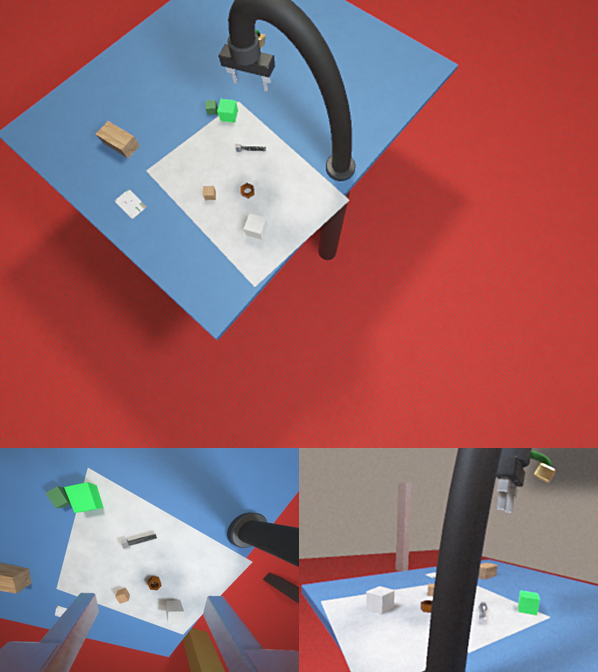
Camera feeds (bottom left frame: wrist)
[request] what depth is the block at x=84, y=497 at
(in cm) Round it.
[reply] 26
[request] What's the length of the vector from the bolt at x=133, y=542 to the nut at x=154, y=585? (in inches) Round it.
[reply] 6
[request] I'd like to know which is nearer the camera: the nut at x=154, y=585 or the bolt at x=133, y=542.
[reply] bolt
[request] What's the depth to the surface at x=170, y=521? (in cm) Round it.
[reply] 33
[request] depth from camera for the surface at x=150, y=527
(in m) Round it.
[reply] 0.33
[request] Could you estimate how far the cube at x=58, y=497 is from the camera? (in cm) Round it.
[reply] 27
